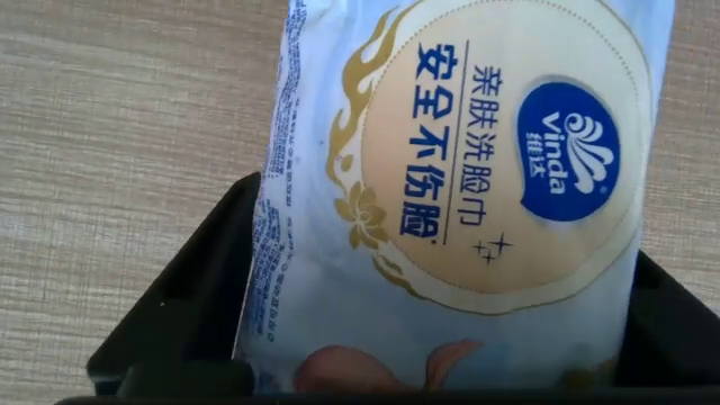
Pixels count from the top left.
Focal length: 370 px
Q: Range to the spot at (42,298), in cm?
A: 15.0 cm.
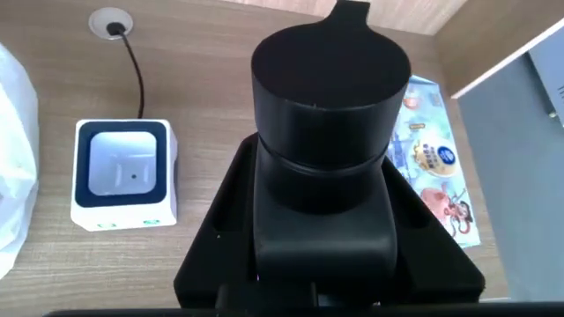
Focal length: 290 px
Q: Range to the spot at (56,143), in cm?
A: 35.2 cm.
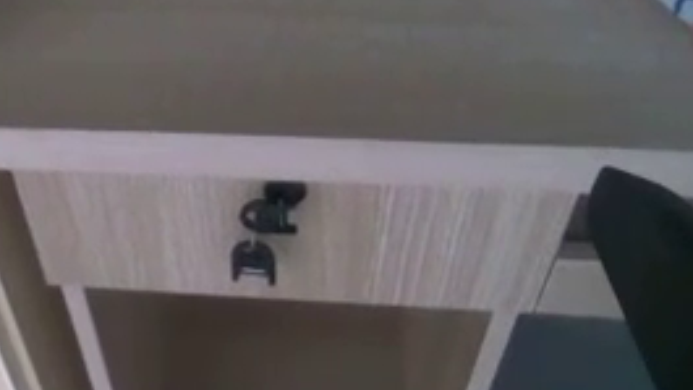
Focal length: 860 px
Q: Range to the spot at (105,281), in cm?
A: 50.5 cm.
